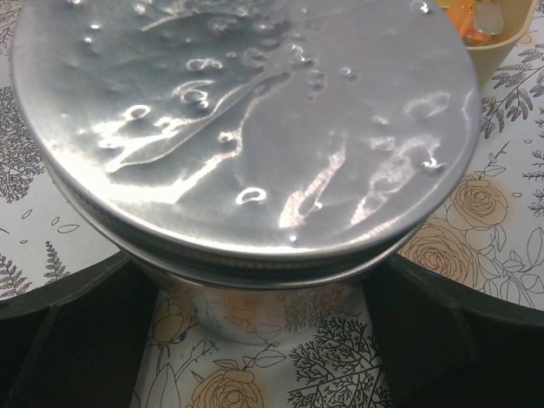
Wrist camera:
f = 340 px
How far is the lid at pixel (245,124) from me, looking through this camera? 7 cm, roughly.
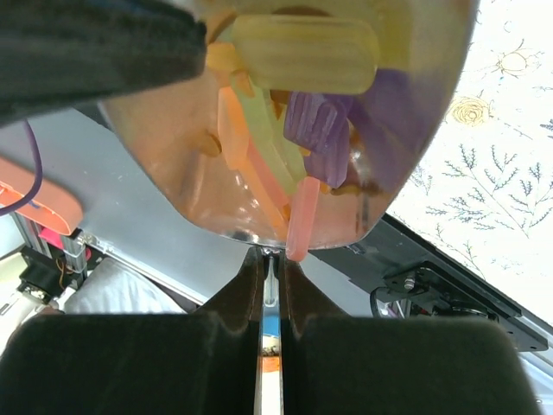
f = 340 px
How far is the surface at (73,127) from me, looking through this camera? 39 cm, roughly.
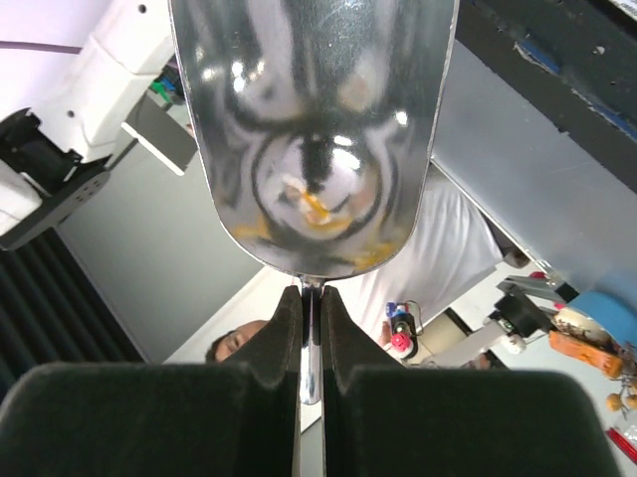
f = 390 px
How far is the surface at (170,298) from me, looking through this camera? 294 cm, roughly.
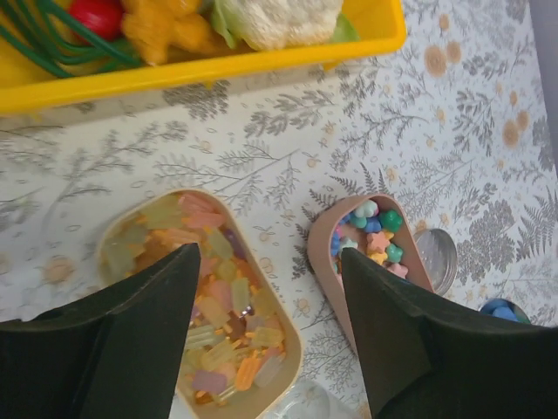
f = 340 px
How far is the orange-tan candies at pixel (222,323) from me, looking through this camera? 28 cm, roughly.
